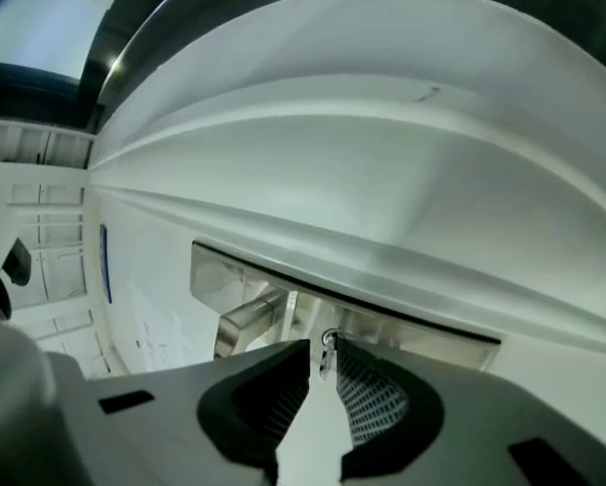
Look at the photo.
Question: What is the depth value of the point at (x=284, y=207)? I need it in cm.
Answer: 11.4

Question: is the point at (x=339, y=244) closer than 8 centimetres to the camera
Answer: no

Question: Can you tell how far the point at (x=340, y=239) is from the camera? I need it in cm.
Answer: 10.5

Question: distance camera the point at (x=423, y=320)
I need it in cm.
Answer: 10.8

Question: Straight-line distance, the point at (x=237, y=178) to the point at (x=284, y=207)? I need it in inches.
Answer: 1.7

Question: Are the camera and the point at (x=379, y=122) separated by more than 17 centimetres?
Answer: no

